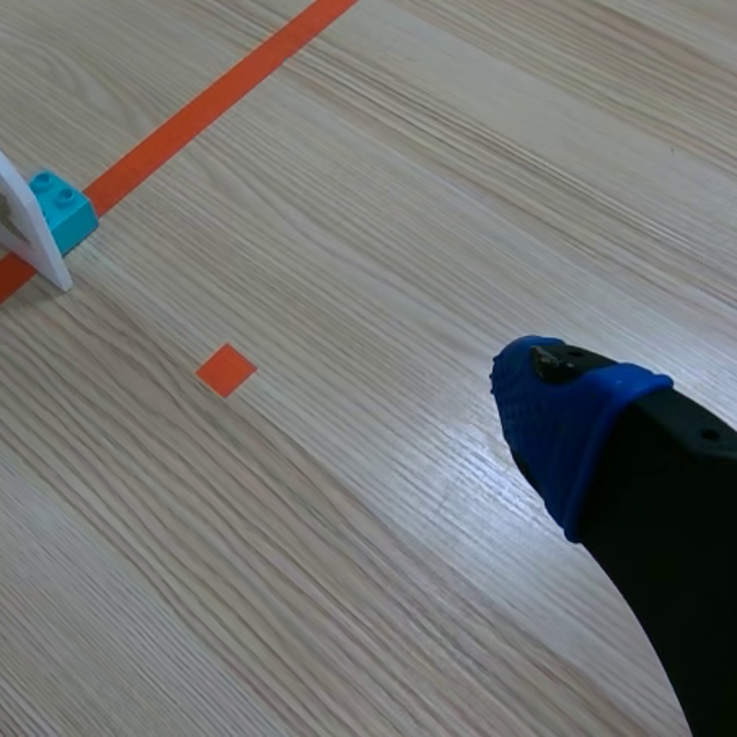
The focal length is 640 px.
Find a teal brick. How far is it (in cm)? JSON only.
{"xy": [64, 209], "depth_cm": 29.8}
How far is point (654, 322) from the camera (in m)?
0.289
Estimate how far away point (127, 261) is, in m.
0.309
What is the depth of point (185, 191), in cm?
32.7
